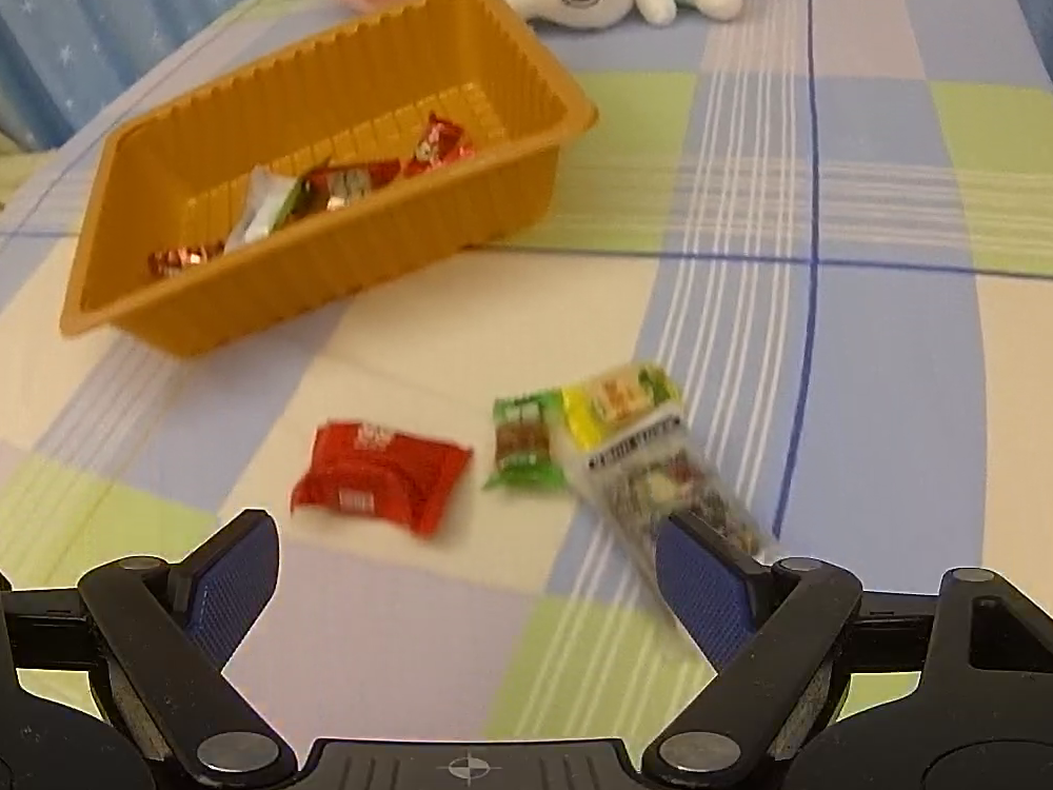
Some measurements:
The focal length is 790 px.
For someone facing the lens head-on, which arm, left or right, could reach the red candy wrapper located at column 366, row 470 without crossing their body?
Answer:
right
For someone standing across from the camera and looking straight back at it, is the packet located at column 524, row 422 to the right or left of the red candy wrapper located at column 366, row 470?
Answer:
left
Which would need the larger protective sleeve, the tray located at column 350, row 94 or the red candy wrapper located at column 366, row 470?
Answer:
the tray
